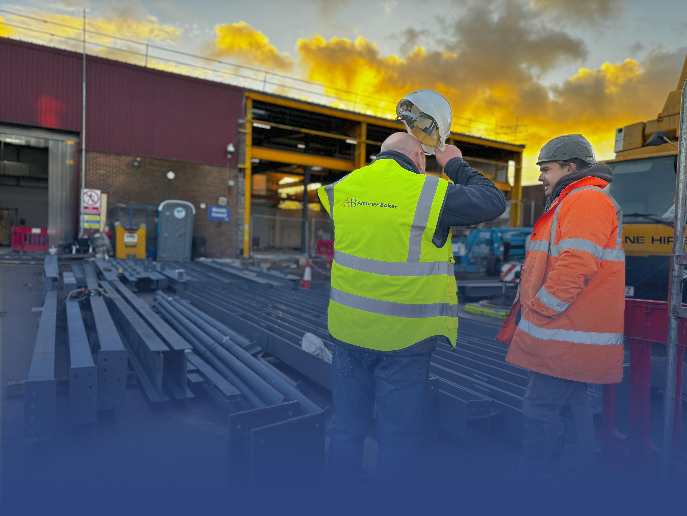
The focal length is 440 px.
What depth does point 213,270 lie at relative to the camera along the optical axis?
12.1 meters

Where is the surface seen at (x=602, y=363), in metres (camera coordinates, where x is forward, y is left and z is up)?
(2.27, -1.33, -0.54)

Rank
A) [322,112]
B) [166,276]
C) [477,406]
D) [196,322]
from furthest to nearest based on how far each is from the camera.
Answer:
[322,112]
[166,276]
[196,322]
[477,406]

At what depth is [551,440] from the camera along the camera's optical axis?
234cm

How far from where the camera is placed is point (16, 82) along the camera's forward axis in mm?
15086

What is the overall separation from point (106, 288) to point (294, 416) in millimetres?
6462

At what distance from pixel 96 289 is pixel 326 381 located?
4728 millimetres

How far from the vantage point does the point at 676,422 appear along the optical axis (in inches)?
103

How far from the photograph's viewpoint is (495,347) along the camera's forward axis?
16.7ft

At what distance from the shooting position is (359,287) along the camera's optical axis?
2.06 meters

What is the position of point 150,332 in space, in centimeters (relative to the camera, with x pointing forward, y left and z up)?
(434, 188, -73)

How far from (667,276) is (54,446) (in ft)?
21.8

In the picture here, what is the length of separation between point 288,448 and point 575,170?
217 cm

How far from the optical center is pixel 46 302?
618 centimetres

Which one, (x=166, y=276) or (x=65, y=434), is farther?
(x=166, y=276)

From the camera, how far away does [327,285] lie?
44.0ft

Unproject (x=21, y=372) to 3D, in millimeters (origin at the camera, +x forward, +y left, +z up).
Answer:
(4449, 3228, -1146)

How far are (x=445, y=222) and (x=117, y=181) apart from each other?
17.2 m

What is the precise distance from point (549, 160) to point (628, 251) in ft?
14.0

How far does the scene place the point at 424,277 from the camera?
1.97m

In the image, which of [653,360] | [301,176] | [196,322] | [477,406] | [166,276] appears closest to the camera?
[477,406]

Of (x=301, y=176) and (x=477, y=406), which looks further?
(x=301, y=176)

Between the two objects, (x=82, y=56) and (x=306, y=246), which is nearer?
(x=82, y=56)
